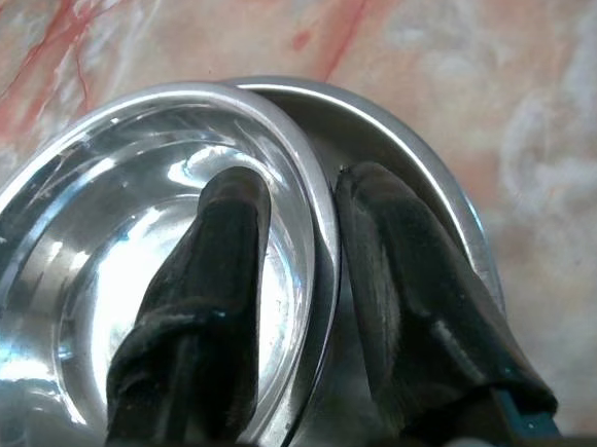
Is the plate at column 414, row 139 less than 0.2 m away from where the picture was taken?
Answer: Yes
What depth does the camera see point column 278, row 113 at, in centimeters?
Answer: 12.0 cm
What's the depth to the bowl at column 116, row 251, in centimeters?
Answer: 16.8 cm
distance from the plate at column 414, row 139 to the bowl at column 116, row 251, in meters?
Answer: 0.123 m
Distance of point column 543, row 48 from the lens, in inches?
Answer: 6.3 in
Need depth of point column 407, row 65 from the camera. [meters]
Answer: 0.179 m
